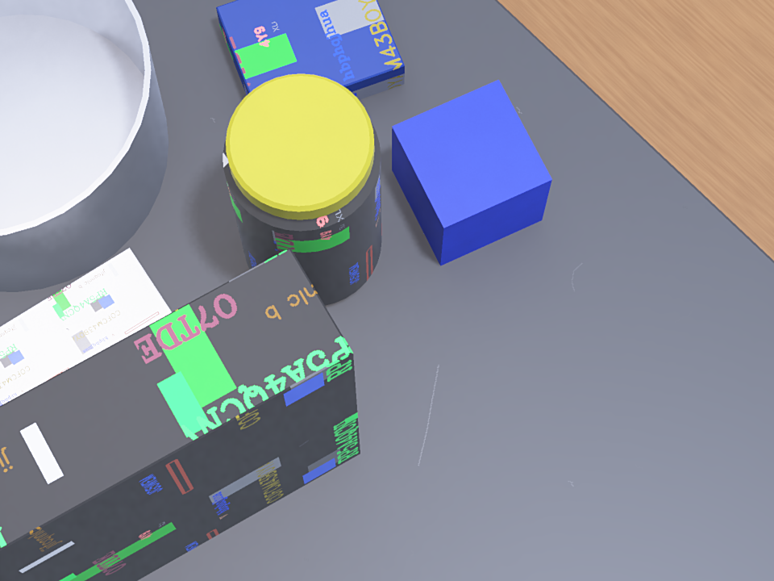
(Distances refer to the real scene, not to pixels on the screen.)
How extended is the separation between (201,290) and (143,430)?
0.232 m

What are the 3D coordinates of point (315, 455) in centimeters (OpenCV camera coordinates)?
(-3.5, 8.1, 85.3)

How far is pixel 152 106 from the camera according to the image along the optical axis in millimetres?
883

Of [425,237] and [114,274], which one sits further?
[425,237]

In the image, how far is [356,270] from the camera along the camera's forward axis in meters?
0.896

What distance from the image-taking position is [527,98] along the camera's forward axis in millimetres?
968

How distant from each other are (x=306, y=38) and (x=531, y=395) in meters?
0.229

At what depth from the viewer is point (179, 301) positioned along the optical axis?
933 mm

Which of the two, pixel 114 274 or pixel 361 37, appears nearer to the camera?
pixel 114 274

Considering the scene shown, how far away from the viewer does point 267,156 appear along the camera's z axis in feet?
2.624

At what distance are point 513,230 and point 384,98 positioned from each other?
0.106 metres

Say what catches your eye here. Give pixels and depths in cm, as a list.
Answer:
- box (312, 43): 95.0 cm
- block (469, 172): 88.9 cm

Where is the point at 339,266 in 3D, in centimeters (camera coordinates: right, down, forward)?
(-2.4, -1.2, 87.3)

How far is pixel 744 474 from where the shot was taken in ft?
2.967

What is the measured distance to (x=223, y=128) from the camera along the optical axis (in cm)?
96.2

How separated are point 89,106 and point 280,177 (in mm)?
207

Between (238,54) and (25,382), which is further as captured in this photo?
(238,54)

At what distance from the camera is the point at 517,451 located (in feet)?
2.979
